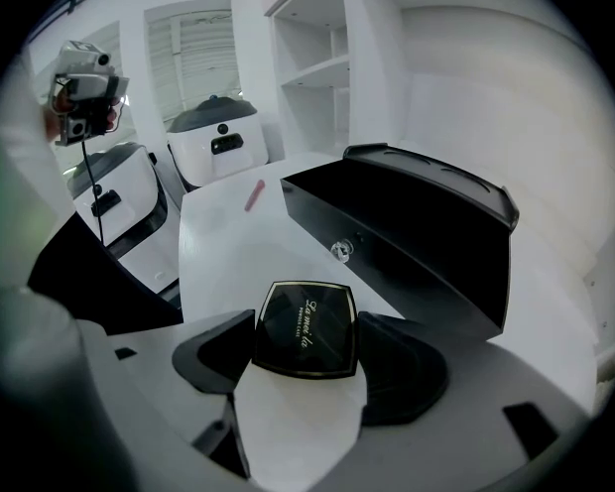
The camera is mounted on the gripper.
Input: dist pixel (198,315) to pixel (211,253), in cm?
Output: 8.4
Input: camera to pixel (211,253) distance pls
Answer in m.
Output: 0.174
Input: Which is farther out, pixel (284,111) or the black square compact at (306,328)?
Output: pixel (284,111)
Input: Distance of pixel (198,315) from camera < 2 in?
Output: No.
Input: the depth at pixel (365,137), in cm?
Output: 26.9
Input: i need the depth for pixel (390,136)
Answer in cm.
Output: 31.8
